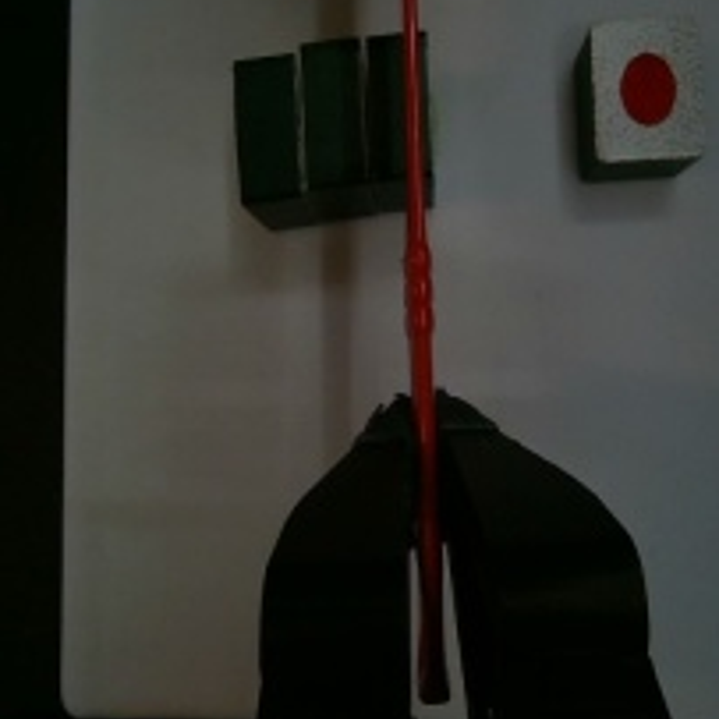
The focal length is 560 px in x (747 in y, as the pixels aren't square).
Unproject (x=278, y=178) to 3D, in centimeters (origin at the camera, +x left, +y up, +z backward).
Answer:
(2.5, 4.2, -17.3)

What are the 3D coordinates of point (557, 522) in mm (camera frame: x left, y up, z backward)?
(-29, -18, -78)

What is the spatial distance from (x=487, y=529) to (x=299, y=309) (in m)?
0.144

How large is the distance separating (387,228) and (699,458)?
131 mm

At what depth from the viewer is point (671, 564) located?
19.3 centimetres

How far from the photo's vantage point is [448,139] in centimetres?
20.8

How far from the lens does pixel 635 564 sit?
0.071 metres

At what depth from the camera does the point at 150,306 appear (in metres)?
0.222

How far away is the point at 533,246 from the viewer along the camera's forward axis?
7.98 inches

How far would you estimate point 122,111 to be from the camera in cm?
22.6

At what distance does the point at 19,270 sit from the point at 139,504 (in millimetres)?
87

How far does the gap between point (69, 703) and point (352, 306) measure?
159 millimetres

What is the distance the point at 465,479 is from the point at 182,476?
154 mm

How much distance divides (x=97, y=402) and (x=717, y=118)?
0.251 metres

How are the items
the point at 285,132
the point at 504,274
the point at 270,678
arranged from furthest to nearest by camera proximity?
the point at 504,274 > the point at 285,132 > the point at 270,678

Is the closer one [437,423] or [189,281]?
[437,423]

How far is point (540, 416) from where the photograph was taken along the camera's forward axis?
20.1cm

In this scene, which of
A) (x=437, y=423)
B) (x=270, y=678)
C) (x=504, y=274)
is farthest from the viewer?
(x=504, y=274)

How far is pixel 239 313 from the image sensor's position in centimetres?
21.7

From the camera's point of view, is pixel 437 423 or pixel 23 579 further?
pixel 23 579

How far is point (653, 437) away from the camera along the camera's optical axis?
0.641ft

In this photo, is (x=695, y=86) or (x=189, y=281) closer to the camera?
(x=695, y=86)

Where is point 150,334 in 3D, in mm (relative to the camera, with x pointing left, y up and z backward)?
(81, 7, -222)
